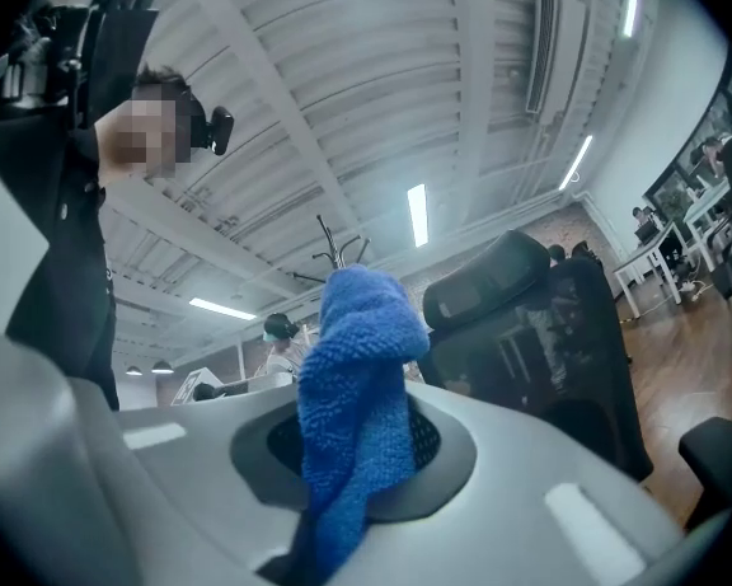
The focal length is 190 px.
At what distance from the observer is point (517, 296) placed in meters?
0.416

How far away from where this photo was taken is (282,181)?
1777mm

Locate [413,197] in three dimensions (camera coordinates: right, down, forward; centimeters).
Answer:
(49.1, -96.4, 179.7)

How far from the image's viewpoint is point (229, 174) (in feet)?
4.817

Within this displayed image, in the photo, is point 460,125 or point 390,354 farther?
point 460,125

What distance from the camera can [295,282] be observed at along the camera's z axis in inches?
146.28

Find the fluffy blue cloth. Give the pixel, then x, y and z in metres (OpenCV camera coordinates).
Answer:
[350,392], at (-0.006, 0.038, 0.069)

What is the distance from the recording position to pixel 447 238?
309.8cm

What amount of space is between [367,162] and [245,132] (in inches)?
50.61

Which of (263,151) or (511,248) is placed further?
(263,151)

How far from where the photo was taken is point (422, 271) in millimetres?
3656

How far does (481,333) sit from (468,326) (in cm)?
4.2

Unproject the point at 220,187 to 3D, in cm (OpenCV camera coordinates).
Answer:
(-152.3, -109.3, 154.2)

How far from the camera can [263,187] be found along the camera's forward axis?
5.771 ft

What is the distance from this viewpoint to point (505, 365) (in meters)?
0.396

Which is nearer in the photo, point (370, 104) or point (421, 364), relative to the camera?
point (421, 364)

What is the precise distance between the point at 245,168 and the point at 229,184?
27.0 centimetres

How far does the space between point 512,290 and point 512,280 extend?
0.026 meters
